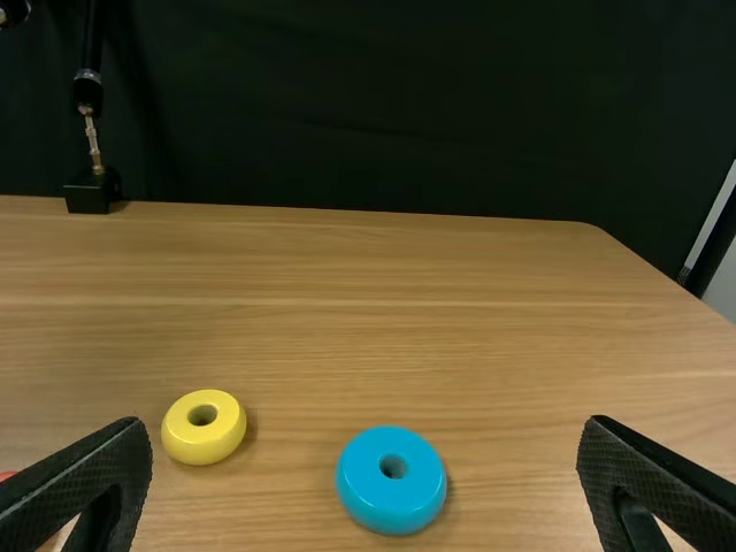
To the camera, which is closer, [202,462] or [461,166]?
[202,462]

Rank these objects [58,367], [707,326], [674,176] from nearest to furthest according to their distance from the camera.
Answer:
[58,367]
[707,326]
[674,176]

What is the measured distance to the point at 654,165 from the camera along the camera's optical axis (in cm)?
71.7

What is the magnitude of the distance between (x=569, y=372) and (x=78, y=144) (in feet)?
2.19

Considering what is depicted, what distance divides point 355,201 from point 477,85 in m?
0.24

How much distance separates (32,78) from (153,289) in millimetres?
386

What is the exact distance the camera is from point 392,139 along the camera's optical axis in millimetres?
664

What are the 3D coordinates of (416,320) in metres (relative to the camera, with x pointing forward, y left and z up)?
(0.414, -0.052, -0.039)

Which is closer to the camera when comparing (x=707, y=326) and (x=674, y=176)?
(x=707, y=326)

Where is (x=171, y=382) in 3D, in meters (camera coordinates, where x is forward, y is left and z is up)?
(0.316, 0.134, -0.074)

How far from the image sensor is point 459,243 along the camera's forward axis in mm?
570

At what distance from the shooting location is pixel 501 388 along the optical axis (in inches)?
13.58

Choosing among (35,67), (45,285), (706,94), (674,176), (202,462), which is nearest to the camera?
(202,462)

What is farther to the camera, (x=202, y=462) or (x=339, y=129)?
(x=339, y=129)

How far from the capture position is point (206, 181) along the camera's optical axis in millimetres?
666

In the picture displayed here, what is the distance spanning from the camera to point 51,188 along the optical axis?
24.90 inches

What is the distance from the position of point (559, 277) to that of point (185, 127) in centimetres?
53.5

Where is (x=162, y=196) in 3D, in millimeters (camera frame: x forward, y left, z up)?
(671, 299, 124)

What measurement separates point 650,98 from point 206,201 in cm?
69.1

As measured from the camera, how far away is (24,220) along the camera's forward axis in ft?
1.67

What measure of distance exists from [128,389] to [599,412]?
1.120 ft

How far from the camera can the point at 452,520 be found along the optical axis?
9.75 inches

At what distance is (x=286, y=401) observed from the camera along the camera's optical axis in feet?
1.02
